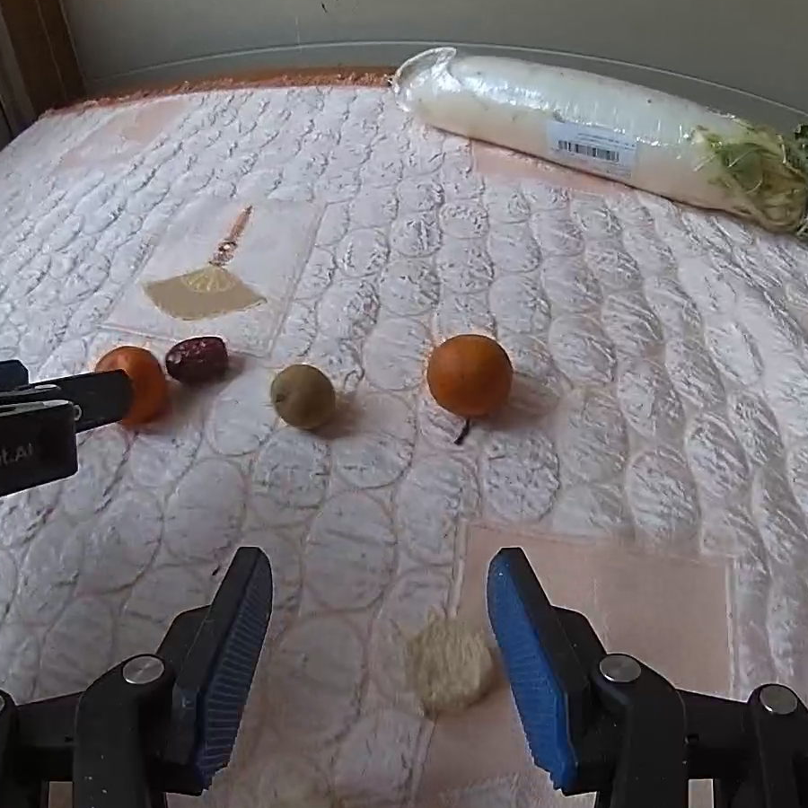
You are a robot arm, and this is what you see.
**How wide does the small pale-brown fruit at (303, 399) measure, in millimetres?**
26 millimetres

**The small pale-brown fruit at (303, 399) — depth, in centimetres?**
20.7 centimetres

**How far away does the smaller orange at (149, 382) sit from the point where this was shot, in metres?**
0.216 metres

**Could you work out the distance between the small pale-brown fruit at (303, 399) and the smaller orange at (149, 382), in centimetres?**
6.8 centimetres

